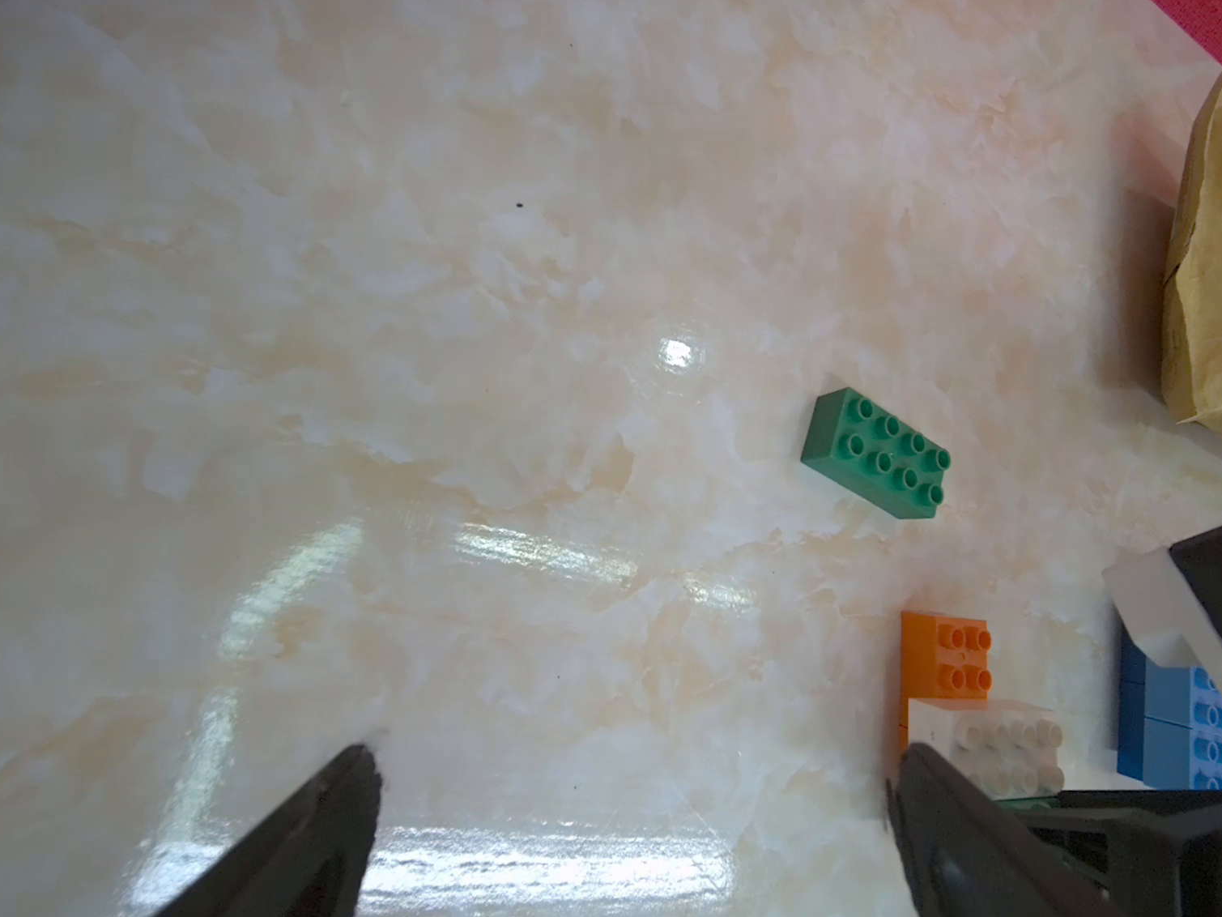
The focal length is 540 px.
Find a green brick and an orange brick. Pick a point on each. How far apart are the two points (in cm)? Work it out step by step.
Green brick: pixel (864, 449), depth ≈ 23.0 cm
Orange brick: pixel (945, 645), depth ≈ 24.0 cm
Offset in the image plane ≈ 9.0 cm
Depth offset = 24.0 − 23.0 = 1.0 cm
Distance = √(offset in the image plane² + depth offset²) = √(9.0² + 1.0²) = 9.1 cm
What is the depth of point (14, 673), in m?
0.139
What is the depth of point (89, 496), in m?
0.148
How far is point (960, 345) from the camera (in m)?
0.293
